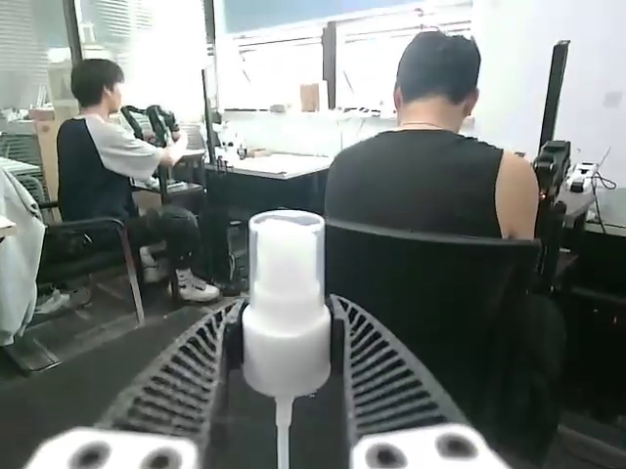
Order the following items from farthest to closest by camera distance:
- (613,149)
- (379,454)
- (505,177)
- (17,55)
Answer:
(17,55) > (613,149) > (505,177) > (379,454)

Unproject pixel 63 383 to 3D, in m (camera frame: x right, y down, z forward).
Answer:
(-0.327, 0.206, 0.597)

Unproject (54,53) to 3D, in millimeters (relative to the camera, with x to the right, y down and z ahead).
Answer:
(-1634, -1142, 2872)

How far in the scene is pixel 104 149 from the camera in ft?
5.825

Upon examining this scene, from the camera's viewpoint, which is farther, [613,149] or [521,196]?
[613,149]

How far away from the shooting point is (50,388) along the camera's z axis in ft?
1.925

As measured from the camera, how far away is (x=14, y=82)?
279.6cm

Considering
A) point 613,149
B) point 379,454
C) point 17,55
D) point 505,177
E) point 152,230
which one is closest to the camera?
point 379,454

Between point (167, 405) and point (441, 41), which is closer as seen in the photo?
point (167, 405)

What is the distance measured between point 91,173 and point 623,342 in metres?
1.967

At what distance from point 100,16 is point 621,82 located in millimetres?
2989

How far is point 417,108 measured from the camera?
2.607 feet

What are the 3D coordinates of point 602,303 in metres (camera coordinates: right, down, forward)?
(0.881, 0.220, 1.334)

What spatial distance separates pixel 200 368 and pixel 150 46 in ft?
11.316

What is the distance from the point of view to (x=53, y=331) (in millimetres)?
2003

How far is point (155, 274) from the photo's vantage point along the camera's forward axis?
2.316m

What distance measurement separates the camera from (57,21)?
2.842 meters

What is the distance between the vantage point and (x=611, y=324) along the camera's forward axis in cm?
133.8

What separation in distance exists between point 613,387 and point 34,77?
339.6cm

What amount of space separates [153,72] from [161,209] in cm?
156.6

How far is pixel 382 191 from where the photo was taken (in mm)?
757

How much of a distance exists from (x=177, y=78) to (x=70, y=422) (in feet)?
9.968

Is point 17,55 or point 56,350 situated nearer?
point 56,350
